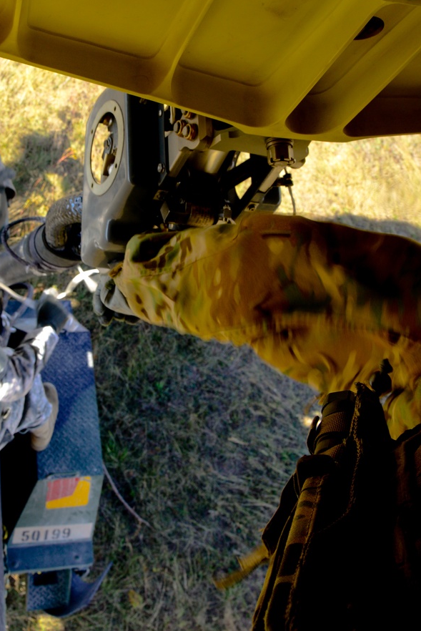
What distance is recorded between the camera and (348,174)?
16.4ft

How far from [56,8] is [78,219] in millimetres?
1042

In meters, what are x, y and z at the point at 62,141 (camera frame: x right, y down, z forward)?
(-1.12, -1.32, 4.61)

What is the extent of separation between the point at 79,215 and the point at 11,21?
102 cm

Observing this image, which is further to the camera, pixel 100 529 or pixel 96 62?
pixel 100 529

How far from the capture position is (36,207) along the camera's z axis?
4.43 meters

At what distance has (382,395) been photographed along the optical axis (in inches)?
53.1

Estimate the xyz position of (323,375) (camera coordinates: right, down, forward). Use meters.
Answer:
(0.24, 0.12, 1.38)

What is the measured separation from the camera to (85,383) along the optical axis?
136 inches

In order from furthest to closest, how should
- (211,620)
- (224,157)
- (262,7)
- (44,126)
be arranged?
(44,126) > (211,620) > (224,157) > (262,7)

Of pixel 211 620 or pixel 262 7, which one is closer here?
pixel 262 7

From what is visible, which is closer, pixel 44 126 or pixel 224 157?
pixel 224 157

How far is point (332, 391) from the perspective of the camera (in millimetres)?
1368

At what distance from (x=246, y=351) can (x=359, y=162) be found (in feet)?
6.12

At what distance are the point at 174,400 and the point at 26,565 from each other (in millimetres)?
1315

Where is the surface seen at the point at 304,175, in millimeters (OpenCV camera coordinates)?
(735, -1098, 4951)

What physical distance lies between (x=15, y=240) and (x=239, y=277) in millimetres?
3177

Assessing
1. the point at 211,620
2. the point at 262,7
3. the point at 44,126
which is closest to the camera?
the point at 262,7

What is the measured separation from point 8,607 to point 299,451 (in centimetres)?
191

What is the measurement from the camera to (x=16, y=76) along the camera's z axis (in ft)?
15.7

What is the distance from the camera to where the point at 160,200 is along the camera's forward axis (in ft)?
5.97

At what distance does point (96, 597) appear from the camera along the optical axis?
11.8 feet

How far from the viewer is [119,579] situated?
3.65 metres
